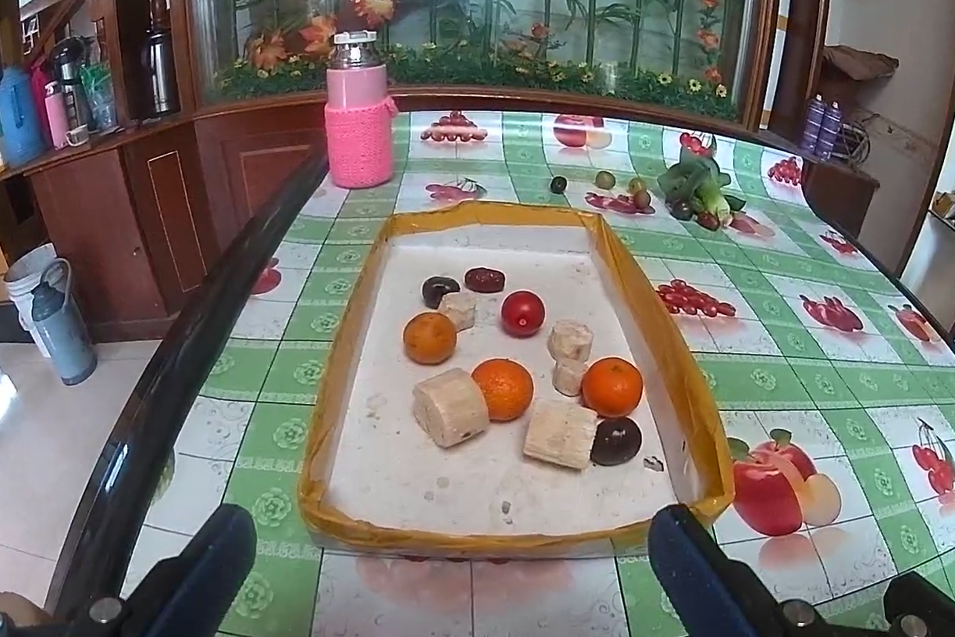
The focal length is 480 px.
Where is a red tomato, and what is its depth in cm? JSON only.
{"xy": [524, 313], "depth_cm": 30.9}
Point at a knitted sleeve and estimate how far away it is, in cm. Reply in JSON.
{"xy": [359, 116], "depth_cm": 46.8}
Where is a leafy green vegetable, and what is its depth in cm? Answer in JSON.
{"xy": [695, 181], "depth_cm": 49.3}
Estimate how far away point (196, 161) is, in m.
1.245
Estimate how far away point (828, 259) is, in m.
0.479
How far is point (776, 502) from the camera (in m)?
0.221
